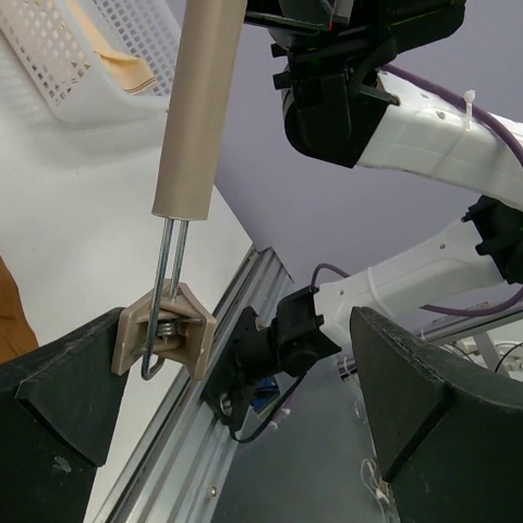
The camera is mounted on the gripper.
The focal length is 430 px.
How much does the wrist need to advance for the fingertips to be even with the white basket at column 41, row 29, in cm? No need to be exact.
37 cm
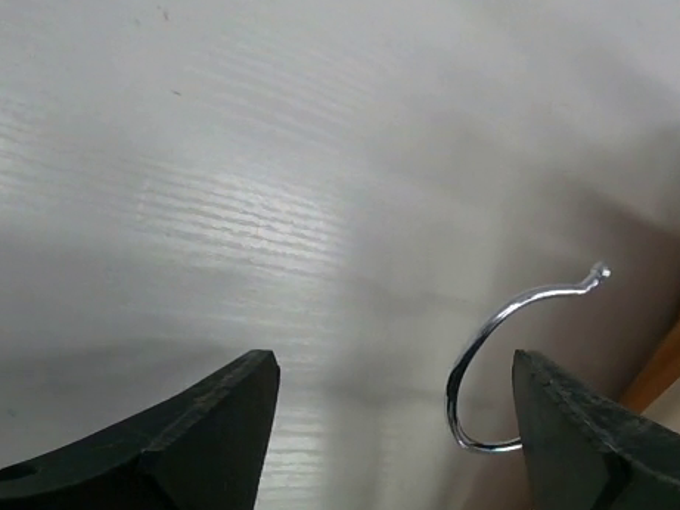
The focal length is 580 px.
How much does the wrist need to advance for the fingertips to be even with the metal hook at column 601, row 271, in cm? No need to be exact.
11 cm
